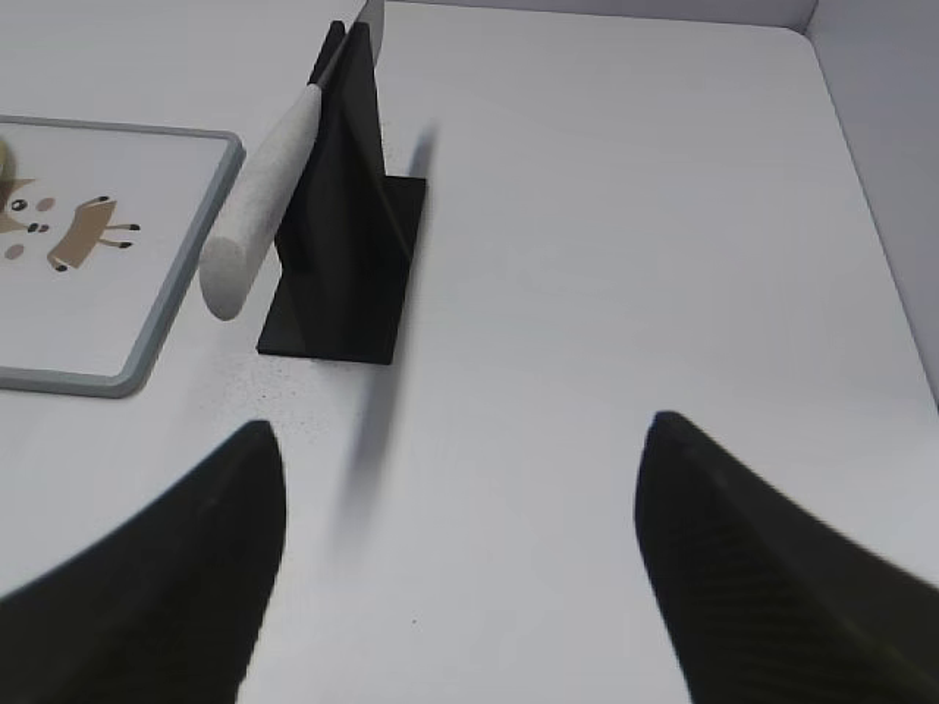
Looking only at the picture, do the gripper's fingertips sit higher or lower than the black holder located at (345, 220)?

Lower.

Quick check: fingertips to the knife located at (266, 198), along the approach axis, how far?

189 millimetres.

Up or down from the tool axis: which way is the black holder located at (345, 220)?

Down.

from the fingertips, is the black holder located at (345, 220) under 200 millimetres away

No.

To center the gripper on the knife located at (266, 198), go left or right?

Left.

